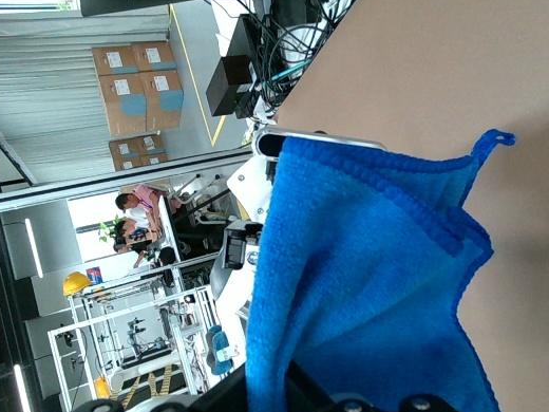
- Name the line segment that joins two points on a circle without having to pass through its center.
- A chord
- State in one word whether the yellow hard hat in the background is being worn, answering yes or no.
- No
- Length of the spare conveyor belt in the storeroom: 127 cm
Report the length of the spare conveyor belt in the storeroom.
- 127 cm
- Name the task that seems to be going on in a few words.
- Handling a blue cloth
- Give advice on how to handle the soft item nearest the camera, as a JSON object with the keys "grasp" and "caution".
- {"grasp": "pinch a corner or edge", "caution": "keep loose folds from snagging on the gripper"}
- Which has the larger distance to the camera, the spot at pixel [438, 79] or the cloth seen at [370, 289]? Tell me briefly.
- It would be the spot at pixel [438, 79].
